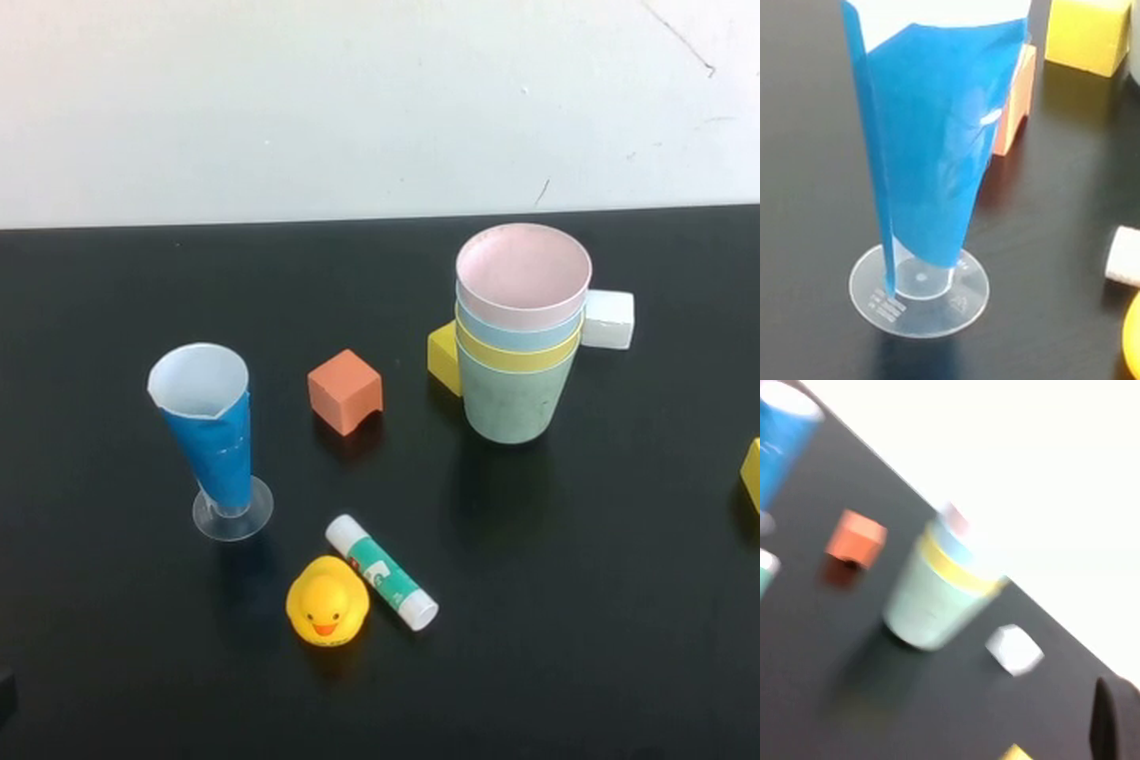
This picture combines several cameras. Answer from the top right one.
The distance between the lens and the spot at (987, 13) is 0.276 m.
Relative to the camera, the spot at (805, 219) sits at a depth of 0.403 m.
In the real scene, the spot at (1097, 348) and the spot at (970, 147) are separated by 0.095 m, point to point.
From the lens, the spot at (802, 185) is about 0.422 m away.
